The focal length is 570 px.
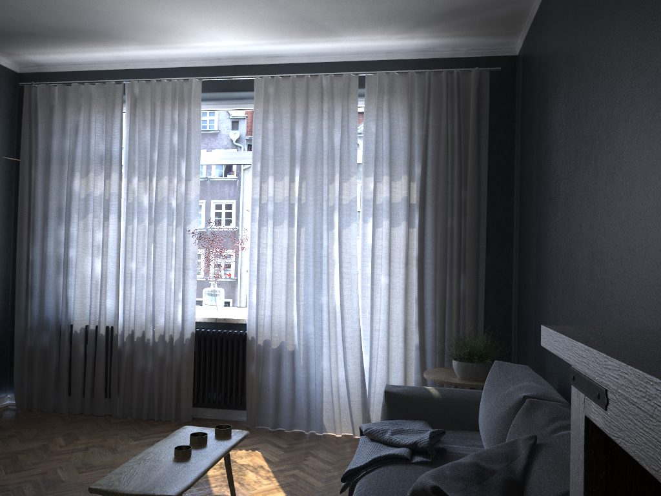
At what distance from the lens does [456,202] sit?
4.25 meters

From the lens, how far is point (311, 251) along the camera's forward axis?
4.47 metres

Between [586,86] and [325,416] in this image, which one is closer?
[586,86]

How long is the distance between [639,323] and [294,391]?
3018 millimetres

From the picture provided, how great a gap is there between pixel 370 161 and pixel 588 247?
7.38 feet

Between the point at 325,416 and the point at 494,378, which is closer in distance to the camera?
the point at 494,378

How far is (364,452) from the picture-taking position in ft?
9.16

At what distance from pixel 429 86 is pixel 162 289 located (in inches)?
104

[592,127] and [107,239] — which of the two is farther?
[107,239]

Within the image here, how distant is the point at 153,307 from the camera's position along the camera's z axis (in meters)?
4.63

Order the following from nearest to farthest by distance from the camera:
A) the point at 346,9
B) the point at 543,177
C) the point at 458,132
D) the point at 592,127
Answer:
the point at 592,127 → the point at 543,177 → the point at 346,9 → the point at 458,132

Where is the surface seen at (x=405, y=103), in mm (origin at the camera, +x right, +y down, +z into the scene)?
(572, -1182, 4390)

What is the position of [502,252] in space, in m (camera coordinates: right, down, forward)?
(1.33, -0.03, 4.41)

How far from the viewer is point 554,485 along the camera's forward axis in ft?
4.84

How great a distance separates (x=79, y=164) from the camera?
4.85 metres

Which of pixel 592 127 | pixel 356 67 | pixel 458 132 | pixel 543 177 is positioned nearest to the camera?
pixel 592 127

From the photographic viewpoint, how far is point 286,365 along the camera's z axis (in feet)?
14.6

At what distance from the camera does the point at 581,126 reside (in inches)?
101

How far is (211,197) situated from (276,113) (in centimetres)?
102

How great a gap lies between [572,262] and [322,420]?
2.40 meters

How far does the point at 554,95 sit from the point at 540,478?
2254 millimetres

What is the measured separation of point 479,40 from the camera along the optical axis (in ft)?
14.1

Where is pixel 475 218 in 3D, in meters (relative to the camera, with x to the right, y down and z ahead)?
(1.08, -0.29, 4.25)
